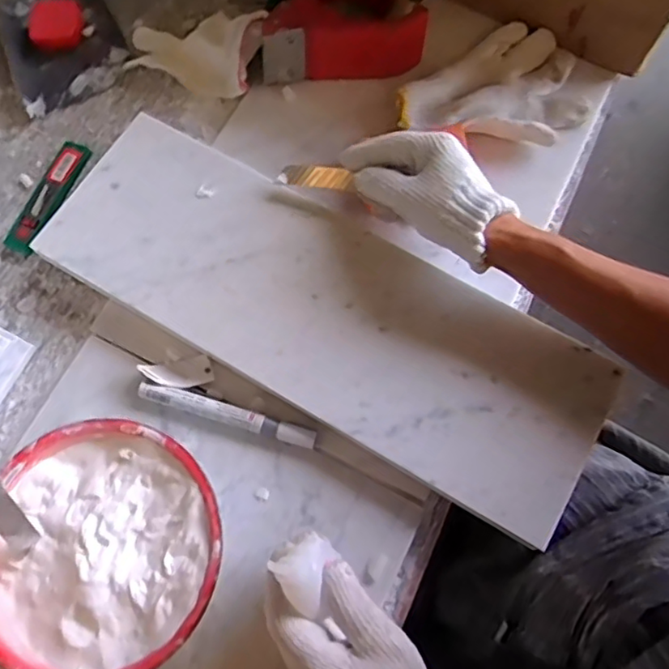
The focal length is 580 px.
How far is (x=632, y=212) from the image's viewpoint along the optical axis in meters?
1.334

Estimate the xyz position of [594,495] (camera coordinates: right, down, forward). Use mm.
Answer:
(219, 135, 493)

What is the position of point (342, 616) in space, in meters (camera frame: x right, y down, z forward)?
(0.005, 0.169, 0.349)

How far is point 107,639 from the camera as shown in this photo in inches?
15.00

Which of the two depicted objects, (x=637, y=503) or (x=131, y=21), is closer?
(x=637, y=503)

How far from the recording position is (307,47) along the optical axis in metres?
0.517

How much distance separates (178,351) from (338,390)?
13.9 cm

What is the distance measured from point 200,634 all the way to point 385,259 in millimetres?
311

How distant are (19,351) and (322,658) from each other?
1.115 ft

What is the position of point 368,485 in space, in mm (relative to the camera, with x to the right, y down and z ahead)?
(26, 116, 448)

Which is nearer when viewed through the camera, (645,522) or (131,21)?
(645,522)

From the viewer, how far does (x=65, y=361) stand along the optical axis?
1.607 ft

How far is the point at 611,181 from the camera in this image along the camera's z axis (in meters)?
1.354

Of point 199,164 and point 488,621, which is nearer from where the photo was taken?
point 488,621

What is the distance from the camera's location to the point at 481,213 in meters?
0.398

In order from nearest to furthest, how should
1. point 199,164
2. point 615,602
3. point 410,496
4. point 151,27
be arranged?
1. point 615,602
2. point 410,496
3. point 199,164
4. point 151,27

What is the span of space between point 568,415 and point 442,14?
416 mm

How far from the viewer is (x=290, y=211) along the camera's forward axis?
483mm

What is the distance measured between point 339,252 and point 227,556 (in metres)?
0.247

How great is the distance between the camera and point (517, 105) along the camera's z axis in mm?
525

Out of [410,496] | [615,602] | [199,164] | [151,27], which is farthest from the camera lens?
[151,27]

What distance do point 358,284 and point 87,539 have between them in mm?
266

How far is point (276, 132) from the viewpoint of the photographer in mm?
543
